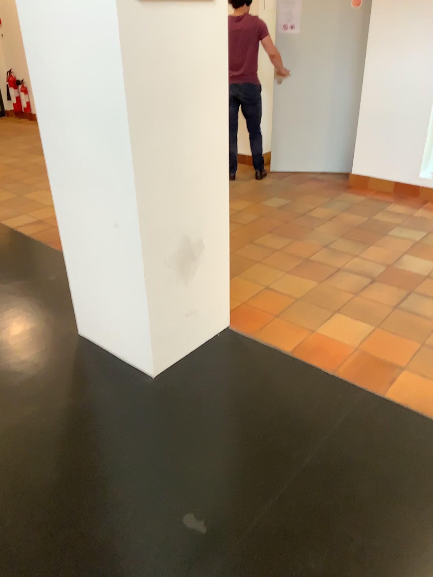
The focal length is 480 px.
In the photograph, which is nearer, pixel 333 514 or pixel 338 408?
pixel 333 514

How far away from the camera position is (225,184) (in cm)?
234

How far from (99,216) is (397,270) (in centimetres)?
207

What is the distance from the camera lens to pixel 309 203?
14.5 feet

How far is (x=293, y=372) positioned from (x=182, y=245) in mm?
822

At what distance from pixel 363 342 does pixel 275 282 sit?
2.53ft

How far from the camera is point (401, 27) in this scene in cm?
405

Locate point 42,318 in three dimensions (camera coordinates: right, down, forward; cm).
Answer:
(-101, 21, 279)

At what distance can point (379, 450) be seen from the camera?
6.27 feet

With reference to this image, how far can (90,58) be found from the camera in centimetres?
176

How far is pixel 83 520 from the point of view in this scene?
1.67 m

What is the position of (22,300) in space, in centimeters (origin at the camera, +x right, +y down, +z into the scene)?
(-120, 11, 298)

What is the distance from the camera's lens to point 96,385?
7.50ft

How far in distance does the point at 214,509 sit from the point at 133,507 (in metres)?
0.29

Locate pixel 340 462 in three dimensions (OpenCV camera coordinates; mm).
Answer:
(488, 702, 1867)

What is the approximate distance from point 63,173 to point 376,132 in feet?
11.1

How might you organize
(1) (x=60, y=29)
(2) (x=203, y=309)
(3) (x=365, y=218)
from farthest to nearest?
(3) (x=365, y=218)
(2) (x=203, y=309)
(1) (x=60, y=29)

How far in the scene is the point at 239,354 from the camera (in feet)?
8.15

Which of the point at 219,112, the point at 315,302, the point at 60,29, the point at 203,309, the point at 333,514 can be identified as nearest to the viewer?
the point at 333,514

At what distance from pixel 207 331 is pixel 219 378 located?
34cm

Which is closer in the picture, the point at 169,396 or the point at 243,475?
the point at 243,475

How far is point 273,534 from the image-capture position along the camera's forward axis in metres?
1.61

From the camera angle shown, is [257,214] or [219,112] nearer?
[219,112]
